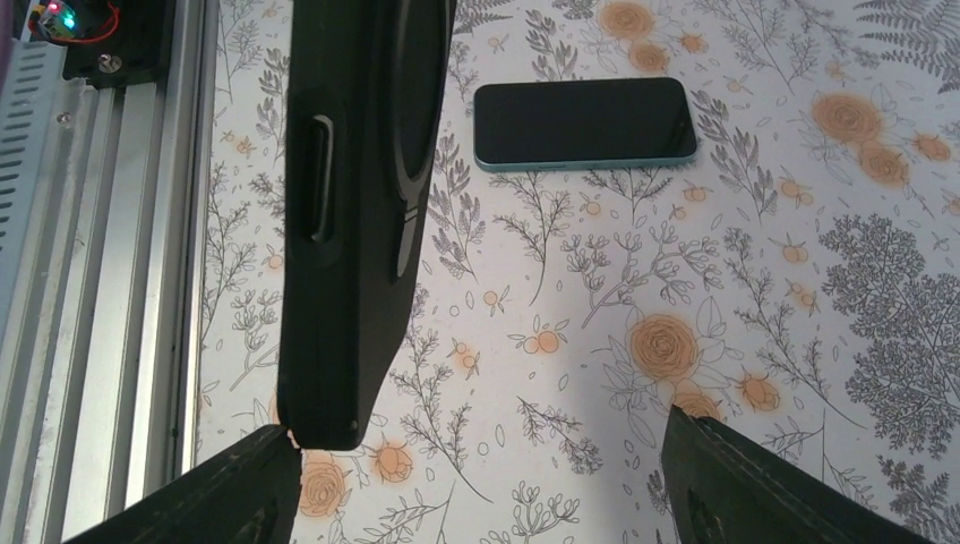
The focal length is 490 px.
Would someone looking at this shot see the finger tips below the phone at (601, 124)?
Yep.

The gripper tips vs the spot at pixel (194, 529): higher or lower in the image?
In the image, the gripper tips appear higher than the spot at pixel (194, 529).

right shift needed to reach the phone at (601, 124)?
Yep

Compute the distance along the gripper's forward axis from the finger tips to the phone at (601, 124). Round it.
27cm along the approach axis.

